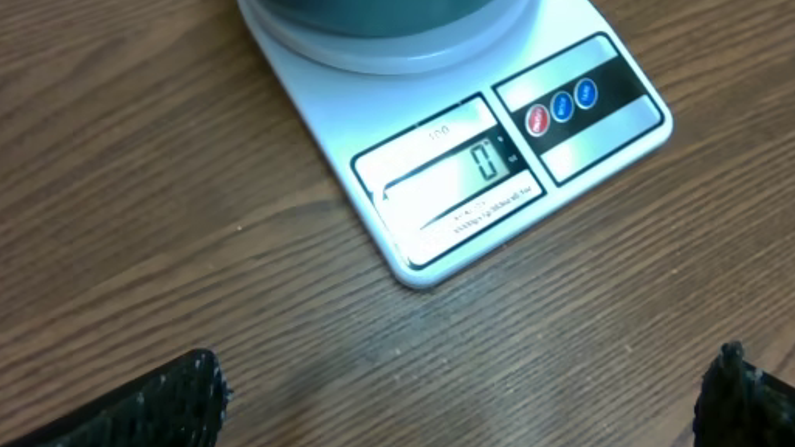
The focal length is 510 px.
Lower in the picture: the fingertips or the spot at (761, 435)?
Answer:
The spot at (761, 435).
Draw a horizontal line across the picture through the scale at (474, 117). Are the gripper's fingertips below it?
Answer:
Yes.
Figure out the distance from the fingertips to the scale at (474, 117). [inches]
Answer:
About 5.9 in.
